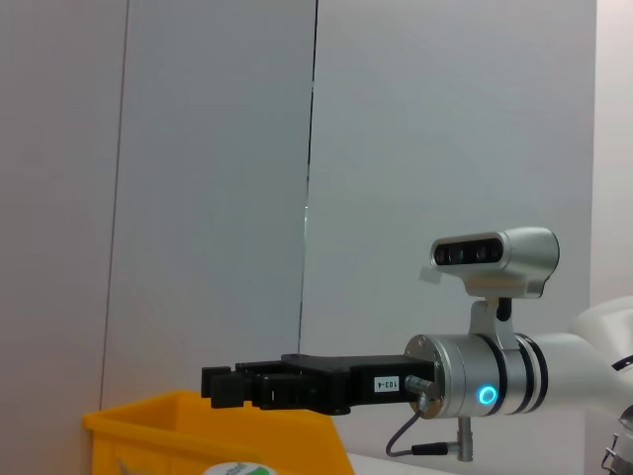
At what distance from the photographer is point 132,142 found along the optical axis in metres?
0.580

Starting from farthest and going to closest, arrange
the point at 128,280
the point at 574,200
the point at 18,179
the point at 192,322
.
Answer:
1. the point at 574,200
2. the point at 192,322
3. the point at 128,280
4. the point at 18,179

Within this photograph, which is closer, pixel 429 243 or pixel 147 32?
pixel 147 32

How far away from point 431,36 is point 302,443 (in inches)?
23.97

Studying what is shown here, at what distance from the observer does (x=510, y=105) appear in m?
0.840

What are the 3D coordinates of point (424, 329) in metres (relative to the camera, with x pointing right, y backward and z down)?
(0.165, -0.870, 0.128)

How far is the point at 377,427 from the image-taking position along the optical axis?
34.89 inches

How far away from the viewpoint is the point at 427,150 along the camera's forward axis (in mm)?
883

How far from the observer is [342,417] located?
0.910m

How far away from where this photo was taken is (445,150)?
34.36 inches

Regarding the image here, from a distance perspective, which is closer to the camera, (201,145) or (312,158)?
(201,145)

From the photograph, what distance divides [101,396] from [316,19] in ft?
2.202

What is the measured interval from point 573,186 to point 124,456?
0.635 m

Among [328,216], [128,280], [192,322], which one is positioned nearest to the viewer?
[128,280]

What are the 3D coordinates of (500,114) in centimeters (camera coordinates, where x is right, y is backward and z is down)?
(26.5, -84.5, -17.5)

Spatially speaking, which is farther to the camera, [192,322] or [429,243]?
[429,243]

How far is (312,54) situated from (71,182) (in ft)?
1.797

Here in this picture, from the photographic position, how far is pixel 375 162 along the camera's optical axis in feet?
2.996

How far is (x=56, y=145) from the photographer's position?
494 millimetres

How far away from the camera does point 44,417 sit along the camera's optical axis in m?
0.486

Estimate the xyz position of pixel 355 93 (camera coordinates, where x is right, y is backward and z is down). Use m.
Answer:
(0.070, -0.931, -0.226)

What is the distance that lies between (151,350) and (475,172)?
506 millimetres

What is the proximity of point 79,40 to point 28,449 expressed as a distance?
33.7 cm
